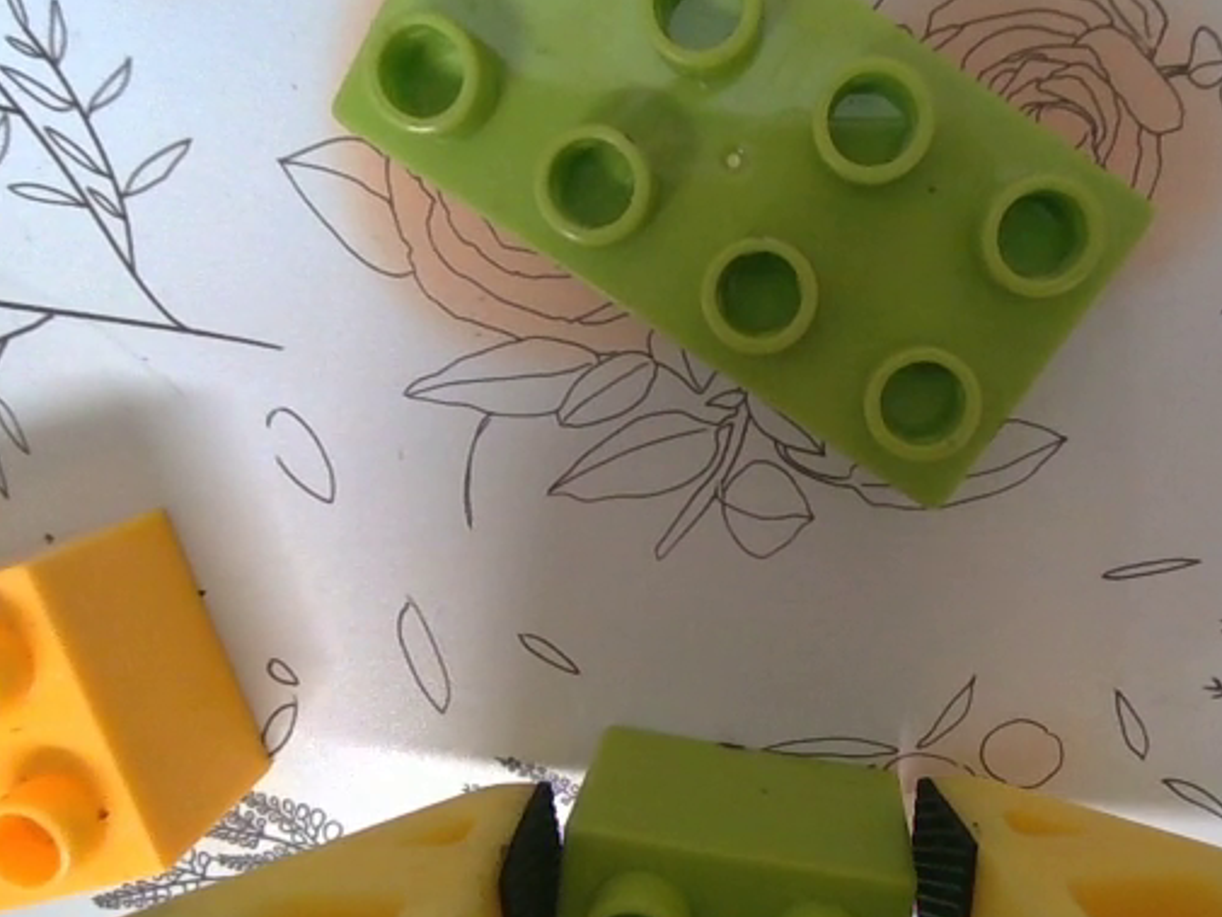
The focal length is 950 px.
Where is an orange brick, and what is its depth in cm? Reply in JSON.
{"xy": [68, 707], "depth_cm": 8.4}
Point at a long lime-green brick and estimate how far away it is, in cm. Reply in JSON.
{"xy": [741, 199], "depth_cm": 7.7}
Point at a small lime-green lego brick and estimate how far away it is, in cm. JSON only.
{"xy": [724, 816], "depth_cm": 8.7}
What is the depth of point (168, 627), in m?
0.095
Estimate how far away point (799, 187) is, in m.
0.077
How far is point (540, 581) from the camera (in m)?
0.098
